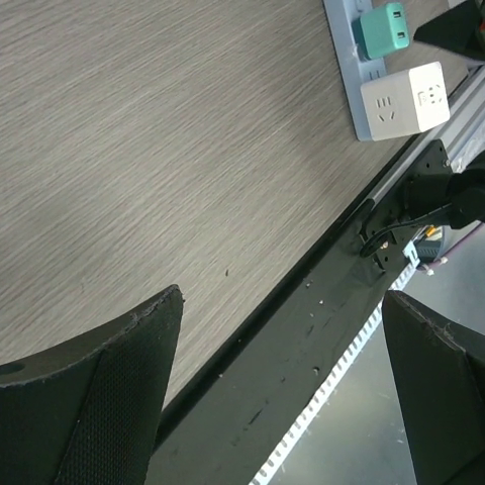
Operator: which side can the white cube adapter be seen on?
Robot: right
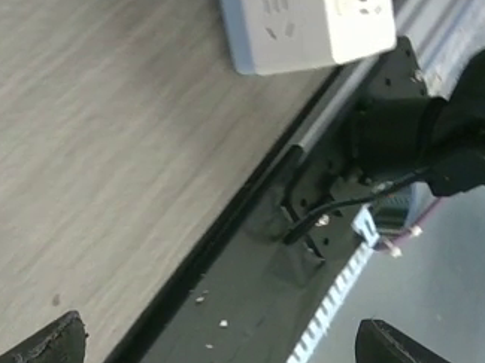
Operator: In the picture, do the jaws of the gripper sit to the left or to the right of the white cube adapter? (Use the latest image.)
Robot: left
